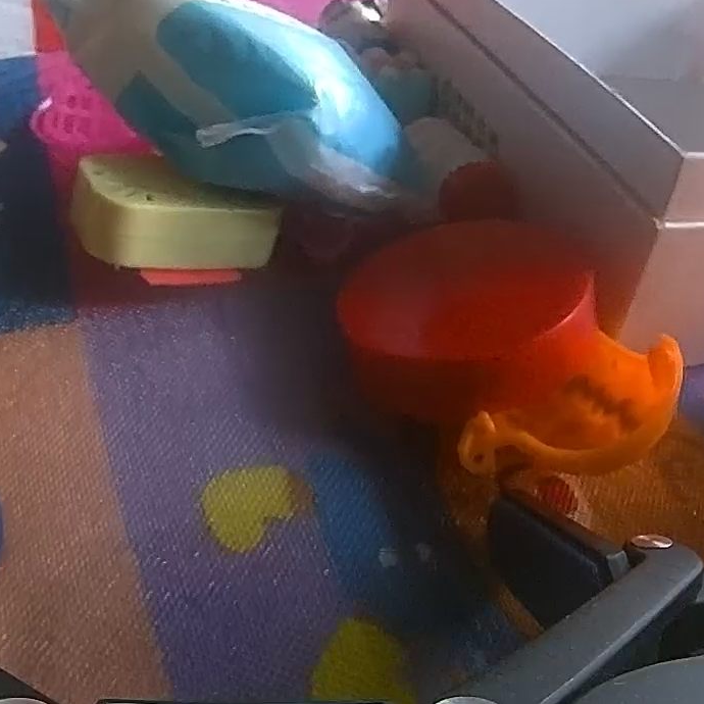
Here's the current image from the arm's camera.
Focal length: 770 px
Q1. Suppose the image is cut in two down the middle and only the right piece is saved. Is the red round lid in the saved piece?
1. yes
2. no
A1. 1.

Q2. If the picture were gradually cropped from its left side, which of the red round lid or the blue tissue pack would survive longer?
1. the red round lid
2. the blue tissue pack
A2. 1.

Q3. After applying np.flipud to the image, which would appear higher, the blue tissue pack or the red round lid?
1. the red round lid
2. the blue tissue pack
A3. 1.

